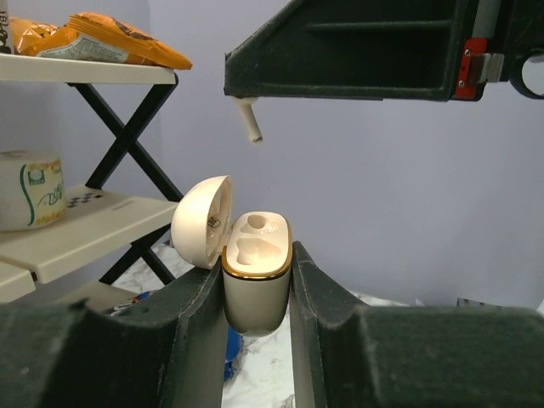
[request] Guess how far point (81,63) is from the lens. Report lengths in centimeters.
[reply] 34.3
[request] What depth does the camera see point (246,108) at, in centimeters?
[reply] 13.5
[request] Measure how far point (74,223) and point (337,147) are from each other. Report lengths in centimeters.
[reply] 49.2
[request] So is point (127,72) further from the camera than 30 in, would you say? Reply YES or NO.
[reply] NO.
